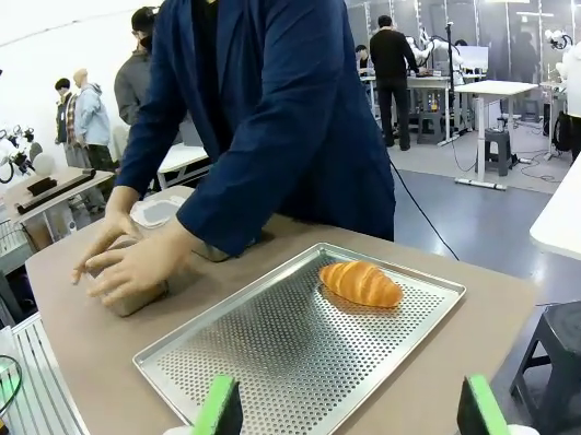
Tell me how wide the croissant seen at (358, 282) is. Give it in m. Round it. About 0.06 metres.
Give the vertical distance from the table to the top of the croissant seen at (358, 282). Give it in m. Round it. About 0.05 metres.
